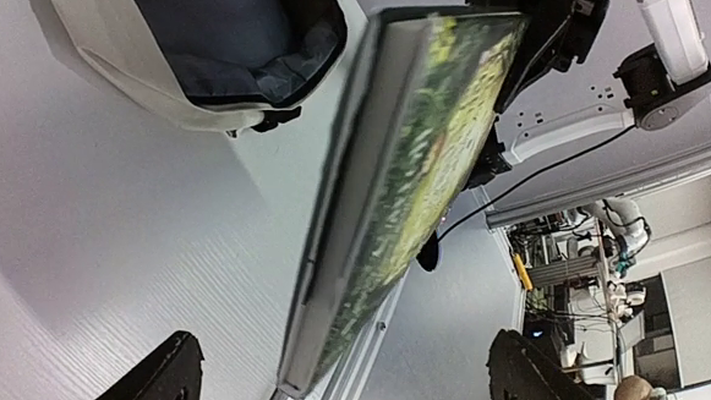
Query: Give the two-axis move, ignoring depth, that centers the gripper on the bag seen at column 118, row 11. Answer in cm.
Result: 17.5 cm to the left; 5.9 cm up
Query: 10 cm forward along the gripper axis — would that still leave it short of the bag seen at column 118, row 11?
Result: yes
